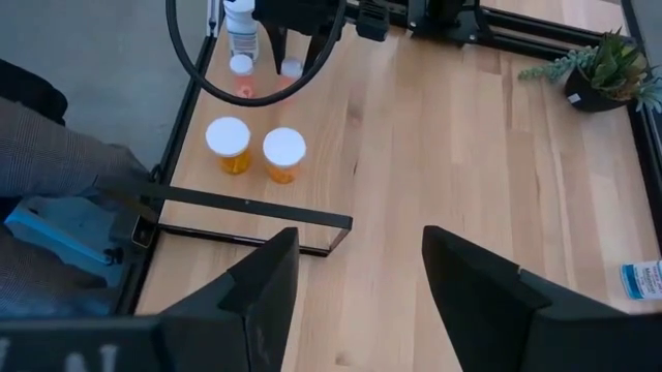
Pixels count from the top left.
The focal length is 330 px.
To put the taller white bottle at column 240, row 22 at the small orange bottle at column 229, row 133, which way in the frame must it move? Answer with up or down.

down

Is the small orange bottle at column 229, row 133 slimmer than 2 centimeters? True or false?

False.

